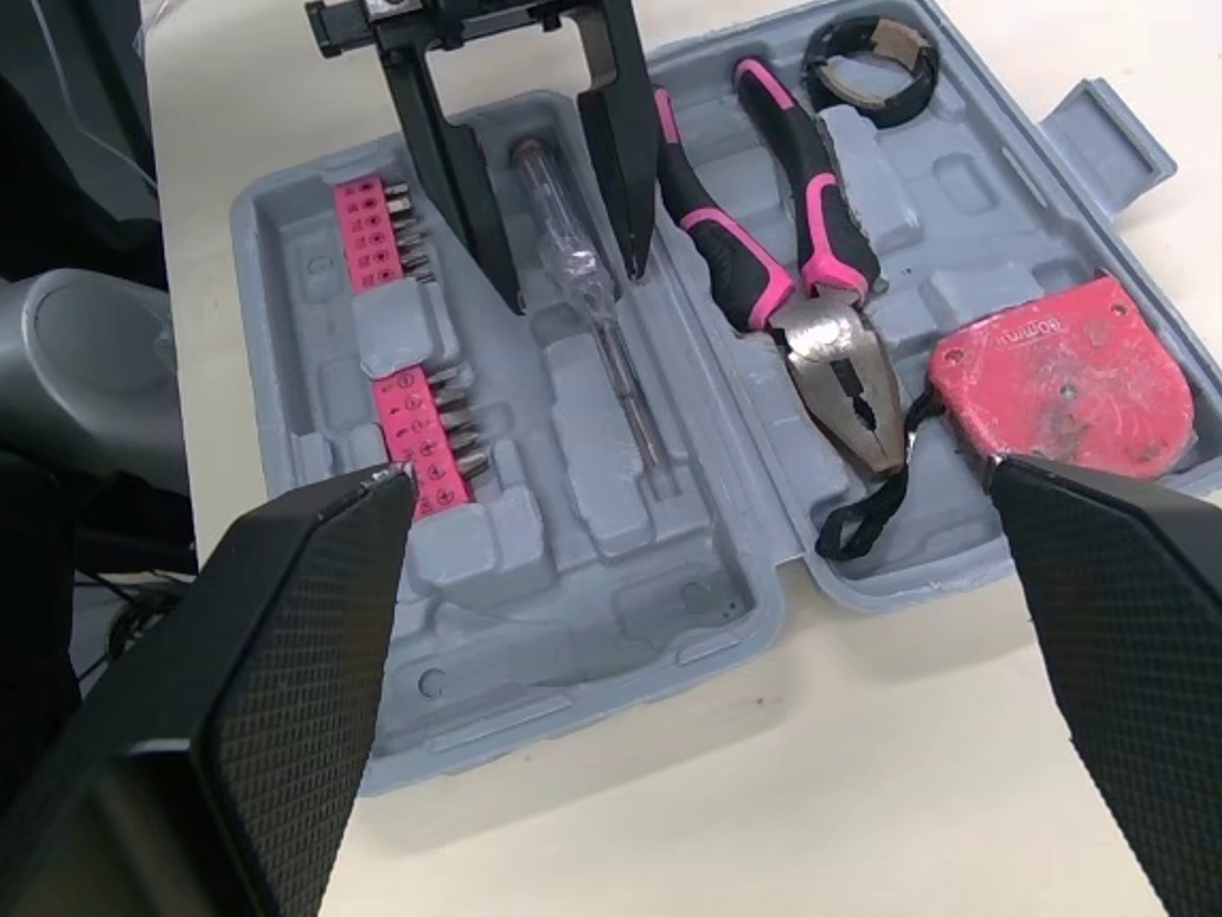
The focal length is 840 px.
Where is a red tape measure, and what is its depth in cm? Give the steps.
Location: (1054, 382)
Endpoints: (967, 439), (1171, 357)
Apparent size = √((1171 - 967)² + (439 - 357)²) = 220 px
Real size ≈ 5.6 cm
Depth = focal length × real size / apparent size = 840 × 5.6 / 220 = 21.4 cm
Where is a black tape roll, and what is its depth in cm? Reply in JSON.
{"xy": [873, 65], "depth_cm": 28.9}
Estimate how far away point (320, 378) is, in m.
0.26
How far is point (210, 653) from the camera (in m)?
0.06
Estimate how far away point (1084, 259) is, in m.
0.24
